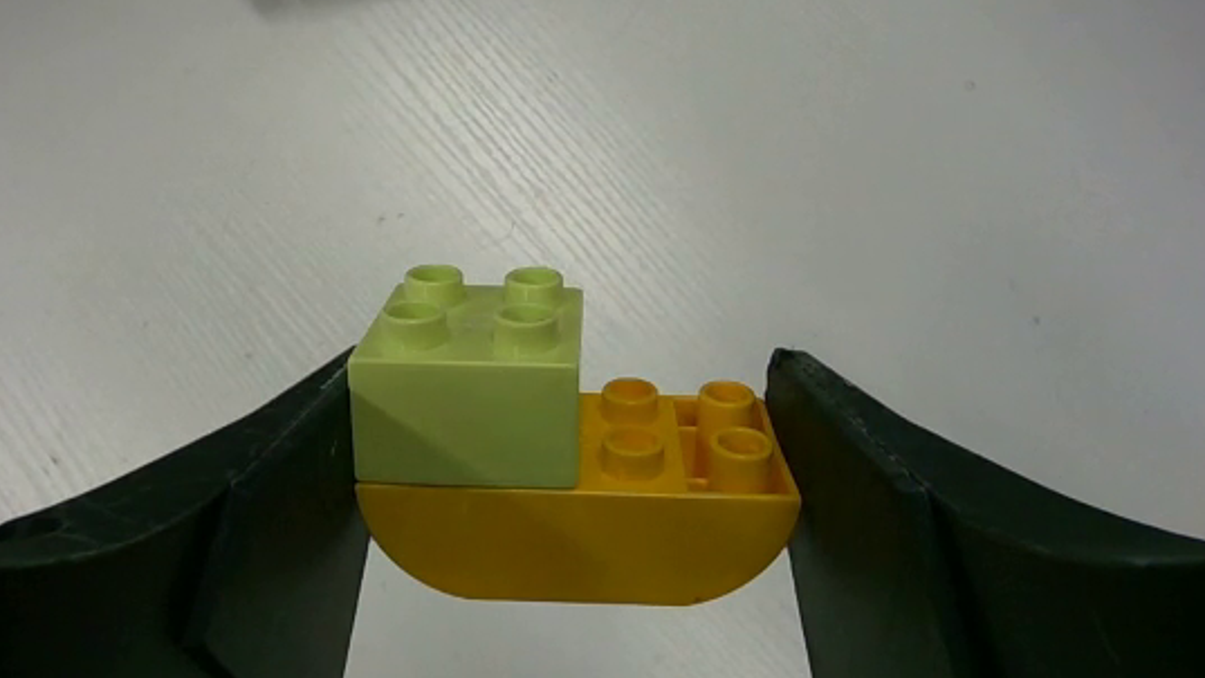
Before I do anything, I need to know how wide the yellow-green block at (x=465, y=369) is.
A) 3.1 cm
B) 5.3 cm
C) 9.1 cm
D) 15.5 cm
A
